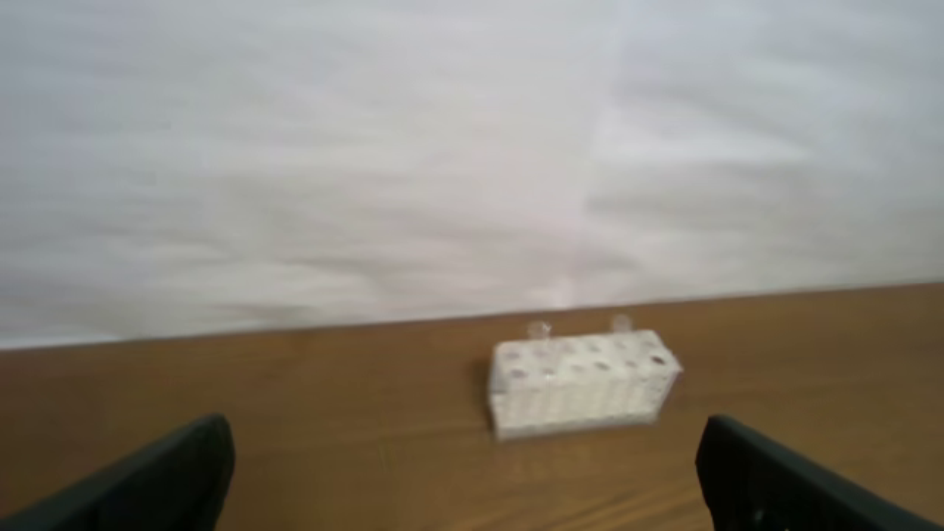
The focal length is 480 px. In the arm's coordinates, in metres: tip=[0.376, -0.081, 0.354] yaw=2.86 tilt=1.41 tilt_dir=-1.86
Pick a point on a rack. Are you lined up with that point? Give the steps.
Rack: at (584, 385)
Where the gripper would land if lowered vertically: below the image
Error right in the image ~ 0.118 m
Error up in the image ~ 0.258 m
Image right, in the arm's axes = (cos(yaw), sin(yaw)) = (cos(2.86), sin(2.86)) = (-0.961, 0.278)
Image up, in the arm's axes = (-sin(yaw), cos(yaw)) = (-0.278, -0.961)
Move = error right * image right + error up * image up = 0.118 * (-0.961, 0.278) + 0.258 * (-0.278, -0.961) = (-0.185, -0.215) m
Goal = tip + move = (0.376, -0.081) + (-0.185, -0.215) = (0.191, -0.296) m
Length of the move = sqrt((-0.185)**2 + (-0.215)**2) = 0.284 m
Lined up (within 0.02 m)? 0.284 >= 0.02, so no
